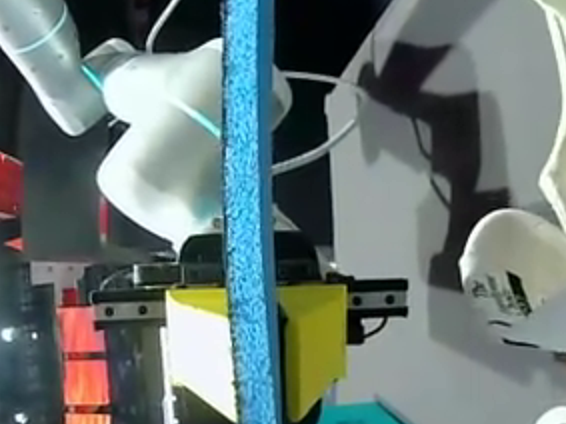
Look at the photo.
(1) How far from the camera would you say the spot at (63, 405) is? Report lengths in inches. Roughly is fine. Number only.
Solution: 189
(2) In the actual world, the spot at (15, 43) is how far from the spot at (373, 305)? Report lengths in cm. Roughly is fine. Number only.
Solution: 54
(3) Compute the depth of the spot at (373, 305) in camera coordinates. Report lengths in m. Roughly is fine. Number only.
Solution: 0.17
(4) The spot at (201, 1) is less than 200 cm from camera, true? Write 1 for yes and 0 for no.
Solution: 0
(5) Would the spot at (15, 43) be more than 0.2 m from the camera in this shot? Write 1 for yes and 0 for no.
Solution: 1
